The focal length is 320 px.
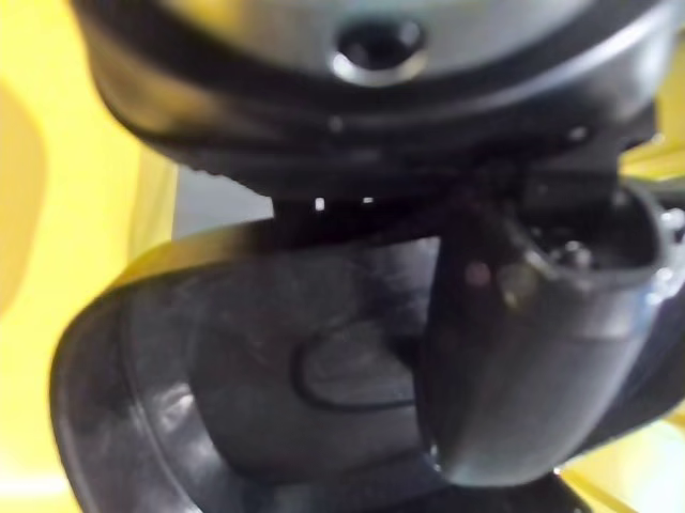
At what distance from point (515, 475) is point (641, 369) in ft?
0.442

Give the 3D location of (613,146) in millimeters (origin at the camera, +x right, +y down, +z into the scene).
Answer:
(35, -17, 44)

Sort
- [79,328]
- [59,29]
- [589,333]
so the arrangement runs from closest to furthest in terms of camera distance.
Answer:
[589,333]
[79,328]
[59,29]

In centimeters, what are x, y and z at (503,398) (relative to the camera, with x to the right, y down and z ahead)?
(2.4, 2.1, 5.4)

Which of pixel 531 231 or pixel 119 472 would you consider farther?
pixel 119 472

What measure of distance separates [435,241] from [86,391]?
0.308 feet

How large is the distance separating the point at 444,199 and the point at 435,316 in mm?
23

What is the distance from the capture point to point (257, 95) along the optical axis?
0.148 feet

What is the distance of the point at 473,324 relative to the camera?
0.054m

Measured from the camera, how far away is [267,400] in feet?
0.324

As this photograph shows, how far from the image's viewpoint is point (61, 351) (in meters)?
0.072

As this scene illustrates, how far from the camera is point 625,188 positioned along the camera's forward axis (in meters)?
0.042

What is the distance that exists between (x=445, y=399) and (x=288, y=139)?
2.19 inches

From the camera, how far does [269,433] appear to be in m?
0.103

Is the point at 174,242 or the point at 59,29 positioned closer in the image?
the point at 174,242

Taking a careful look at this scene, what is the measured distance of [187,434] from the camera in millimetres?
98

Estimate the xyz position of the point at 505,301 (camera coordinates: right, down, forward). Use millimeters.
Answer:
(22, 4, 47)

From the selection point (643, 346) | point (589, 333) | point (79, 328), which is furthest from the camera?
point (643, 346)

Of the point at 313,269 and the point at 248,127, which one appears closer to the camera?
the point at 248,127

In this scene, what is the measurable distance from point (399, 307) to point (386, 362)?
20 mm

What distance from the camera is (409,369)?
9.7 cm

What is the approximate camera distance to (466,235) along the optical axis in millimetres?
54

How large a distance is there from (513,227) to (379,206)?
3.4 centimetres
